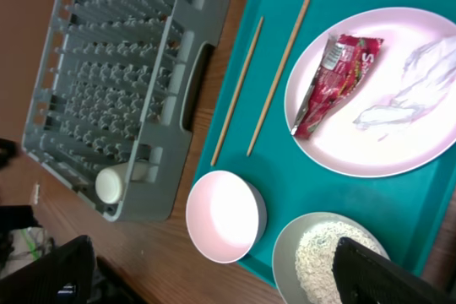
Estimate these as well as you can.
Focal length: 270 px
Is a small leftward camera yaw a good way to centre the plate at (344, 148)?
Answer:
no
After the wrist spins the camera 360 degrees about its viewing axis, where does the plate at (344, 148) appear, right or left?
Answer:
right
